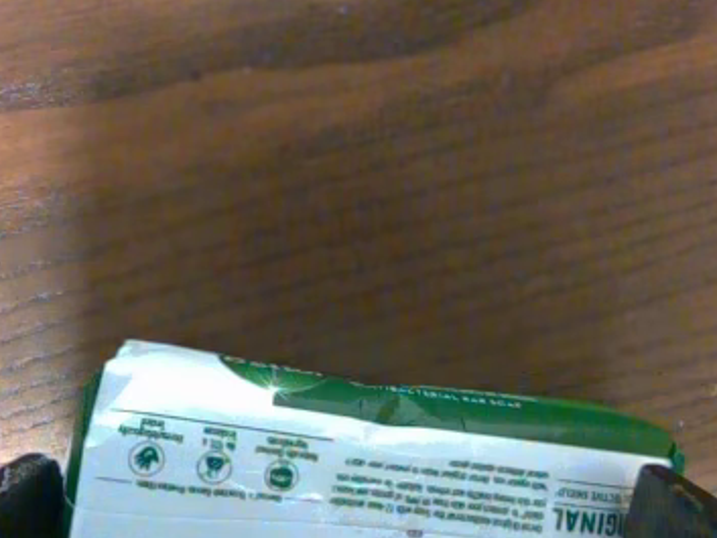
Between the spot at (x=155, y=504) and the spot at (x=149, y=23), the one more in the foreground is the spot at (x=155, y=504).
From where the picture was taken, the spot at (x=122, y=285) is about 11.3 cm away.
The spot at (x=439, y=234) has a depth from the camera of 11.4 cm.
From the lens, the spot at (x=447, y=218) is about 11.4 cm away.
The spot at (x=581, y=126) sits 11.4 cm from the camera.
